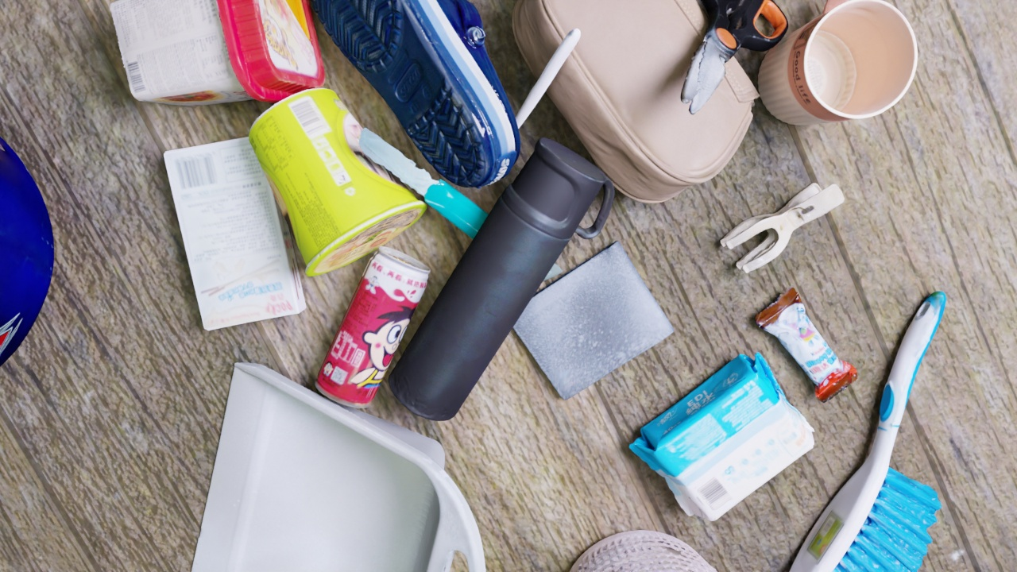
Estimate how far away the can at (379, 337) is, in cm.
63.0
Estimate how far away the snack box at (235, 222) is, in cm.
63.1
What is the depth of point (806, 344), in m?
0.635
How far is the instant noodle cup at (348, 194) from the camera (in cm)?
59.2
